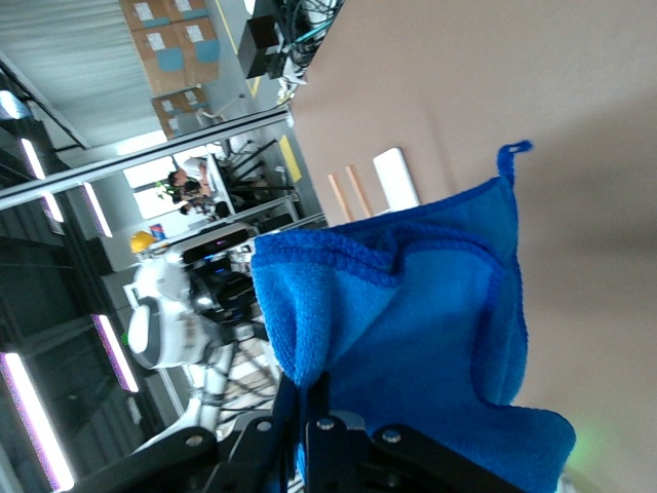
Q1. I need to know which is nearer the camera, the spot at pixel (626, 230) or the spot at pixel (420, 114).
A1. spot at pixel (626, 230)

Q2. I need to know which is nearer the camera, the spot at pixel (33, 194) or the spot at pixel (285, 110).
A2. spot at pixel (33, 194)

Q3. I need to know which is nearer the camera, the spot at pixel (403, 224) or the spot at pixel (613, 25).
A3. spot at pixel (403, 224)

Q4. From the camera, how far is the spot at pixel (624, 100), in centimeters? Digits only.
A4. 40.4

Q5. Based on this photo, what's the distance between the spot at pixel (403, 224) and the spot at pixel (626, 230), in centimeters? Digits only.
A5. 42.1

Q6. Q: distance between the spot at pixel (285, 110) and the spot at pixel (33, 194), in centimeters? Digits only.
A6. 76.4

